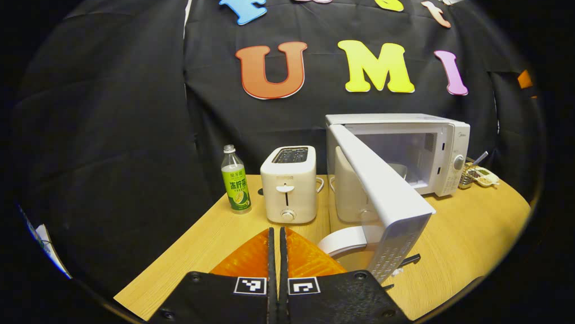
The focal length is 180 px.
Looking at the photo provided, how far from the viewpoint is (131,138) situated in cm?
44.7

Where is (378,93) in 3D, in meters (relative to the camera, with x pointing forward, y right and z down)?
(0.652, 0.392, -0.326)

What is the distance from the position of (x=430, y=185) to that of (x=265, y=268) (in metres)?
0.503

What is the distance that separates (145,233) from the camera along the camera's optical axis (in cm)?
49.9

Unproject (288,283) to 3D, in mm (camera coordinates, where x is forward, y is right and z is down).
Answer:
(68, 1, 65)

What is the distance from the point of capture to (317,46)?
1.993ft

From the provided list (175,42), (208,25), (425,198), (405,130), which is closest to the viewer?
(405,130)

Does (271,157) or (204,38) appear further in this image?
(204,38)

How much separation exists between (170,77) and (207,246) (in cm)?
68.5

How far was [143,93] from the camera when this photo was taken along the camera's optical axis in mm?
451

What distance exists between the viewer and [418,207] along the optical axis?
90mm

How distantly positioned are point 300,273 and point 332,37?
0.865 meters

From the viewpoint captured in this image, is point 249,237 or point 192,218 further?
point 192,218

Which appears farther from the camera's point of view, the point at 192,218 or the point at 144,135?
the point at 192,218

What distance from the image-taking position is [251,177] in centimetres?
69.0

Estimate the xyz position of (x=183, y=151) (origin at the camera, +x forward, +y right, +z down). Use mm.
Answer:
(655, -426, -45)

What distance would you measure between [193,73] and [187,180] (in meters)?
0.525

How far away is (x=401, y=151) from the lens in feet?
1.668

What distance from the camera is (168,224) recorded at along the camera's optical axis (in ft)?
1.983

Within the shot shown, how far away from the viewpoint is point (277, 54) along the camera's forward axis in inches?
24.49

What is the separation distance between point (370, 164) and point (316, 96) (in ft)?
1.961

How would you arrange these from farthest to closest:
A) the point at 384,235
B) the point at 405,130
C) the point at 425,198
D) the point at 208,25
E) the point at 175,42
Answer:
the point at 208,25 > the point at 175,42 > the point at 425,198 > the point at 405,130 > the point at 384,235

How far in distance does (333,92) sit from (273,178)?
20.44 inches
